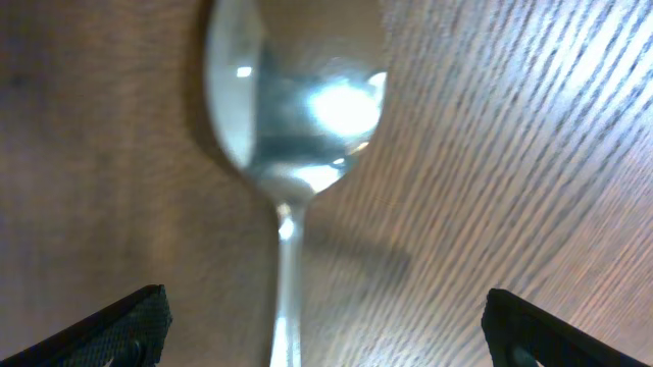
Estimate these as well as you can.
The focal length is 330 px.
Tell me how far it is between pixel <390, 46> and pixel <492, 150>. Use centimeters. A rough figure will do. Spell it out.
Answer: four centimetres
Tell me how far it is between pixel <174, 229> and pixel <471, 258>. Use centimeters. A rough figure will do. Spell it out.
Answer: ten centimetres
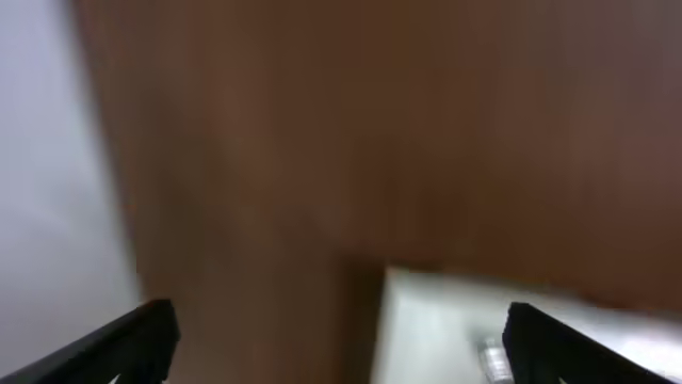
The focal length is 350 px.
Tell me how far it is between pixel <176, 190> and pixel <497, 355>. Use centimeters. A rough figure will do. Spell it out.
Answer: twenty-six centimetres
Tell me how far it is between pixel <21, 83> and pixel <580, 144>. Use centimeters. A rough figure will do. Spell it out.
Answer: thirty-two centimetres
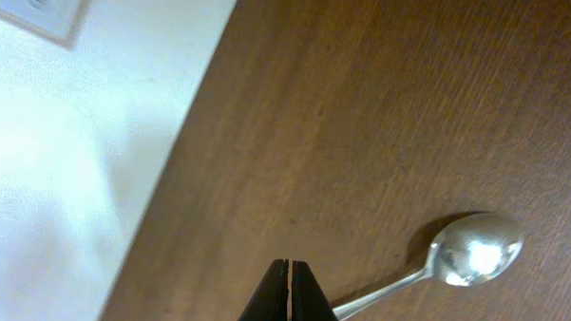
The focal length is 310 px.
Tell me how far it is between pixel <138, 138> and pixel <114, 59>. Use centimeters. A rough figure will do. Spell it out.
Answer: eight centimetres
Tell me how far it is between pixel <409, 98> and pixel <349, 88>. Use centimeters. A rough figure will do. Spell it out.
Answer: five centimetres
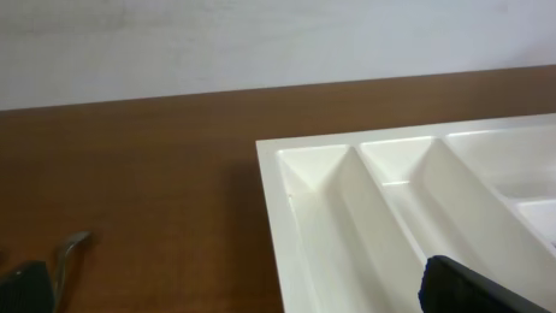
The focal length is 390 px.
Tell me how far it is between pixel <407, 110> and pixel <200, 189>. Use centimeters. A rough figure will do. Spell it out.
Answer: thirty centimetres
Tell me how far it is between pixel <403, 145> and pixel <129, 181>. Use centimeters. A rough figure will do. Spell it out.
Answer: twenty-nine centimetres
